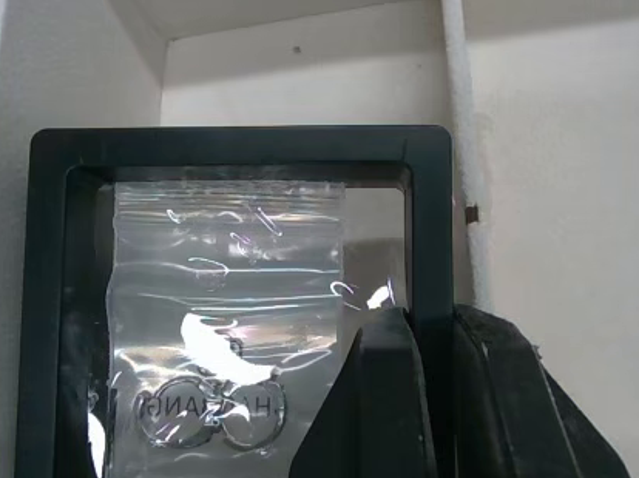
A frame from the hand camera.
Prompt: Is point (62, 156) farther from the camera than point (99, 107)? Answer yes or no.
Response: no

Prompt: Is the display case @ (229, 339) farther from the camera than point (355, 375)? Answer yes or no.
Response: yes

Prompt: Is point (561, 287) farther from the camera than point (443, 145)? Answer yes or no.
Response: yes

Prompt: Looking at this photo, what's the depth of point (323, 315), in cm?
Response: It's roughly 10.1 cm from the lens.

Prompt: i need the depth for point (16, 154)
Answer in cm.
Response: Close to 11.0 cm.

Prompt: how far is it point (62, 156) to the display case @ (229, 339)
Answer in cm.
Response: 3.9 cm or so.

